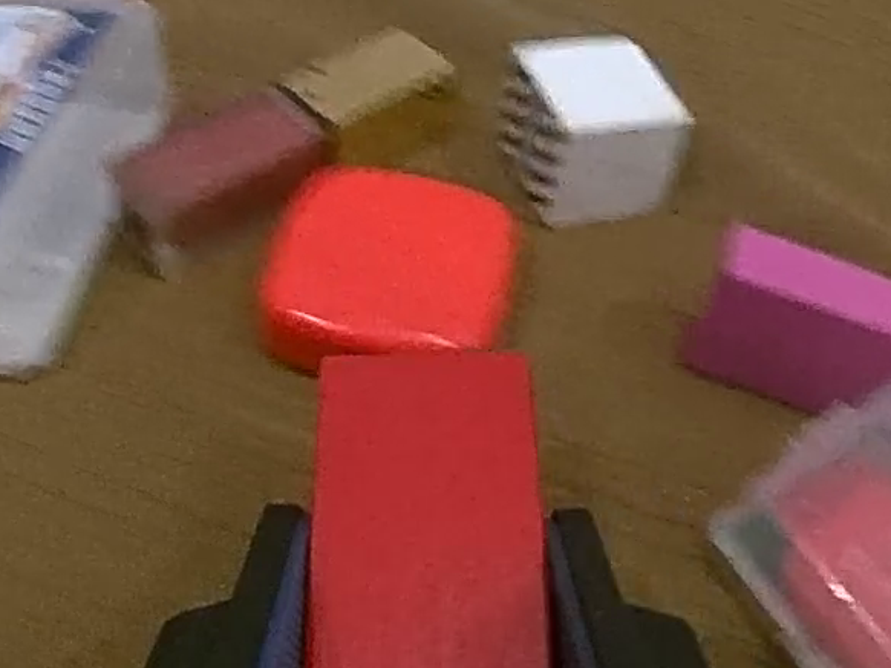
**Counting pixel columns from the left edge, does the pink block near (x=847, y=330) sit in a lower-numbered column than the red block near (x=426, y=572)?**
no

**Which object has less sideways clearance from the picture's left border, the pink block near (x=847, y=330) or the red block near (x=426, y=572)?**
the red block

**If a robot cleared objects in order of distance from the camera, farthest first, would the red block near (x=426, y=572) be cleared before the pink block near (x=847, y=330)?**
no

**Which would a tape measure from the camera show a smaller reading for, the red block near (x=426, y=572) or the white cube near (x=602, y=127)?**
the red block

